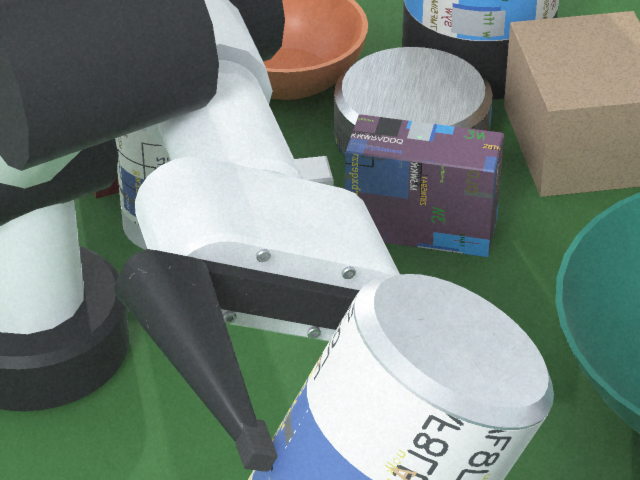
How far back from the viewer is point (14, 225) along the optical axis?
2.629 feet

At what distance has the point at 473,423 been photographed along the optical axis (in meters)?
0.52

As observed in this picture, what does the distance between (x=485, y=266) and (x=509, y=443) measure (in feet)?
1.34

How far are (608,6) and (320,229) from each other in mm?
519

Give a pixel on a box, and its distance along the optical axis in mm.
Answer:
[576, 101], 942 mm

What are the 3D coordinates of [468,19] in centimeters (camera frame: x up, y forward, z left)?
(12.0, 100.6, -8.1)

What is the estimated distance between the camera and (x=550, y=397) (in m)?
0.54

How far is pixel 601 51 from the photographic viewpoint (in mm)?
976

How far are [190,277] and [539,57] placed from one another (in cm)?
42.0

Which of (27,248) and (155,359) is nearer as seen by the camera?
(27,248)

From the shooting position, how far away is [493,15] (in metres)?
1.00

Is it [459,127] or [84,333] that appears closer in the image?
[84,333]

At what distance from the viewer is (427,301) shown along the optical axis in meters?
0.55

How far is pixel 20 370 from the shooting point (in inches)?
32.74

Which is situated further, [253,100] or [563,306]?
[563,306]

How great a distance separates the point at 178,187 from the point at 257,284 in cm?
4.5

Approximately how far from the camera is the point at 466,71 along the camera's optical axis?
3.283ft

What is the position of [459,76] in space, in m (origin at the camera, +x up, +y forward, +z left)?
(0.088, 0.997, -0.075)
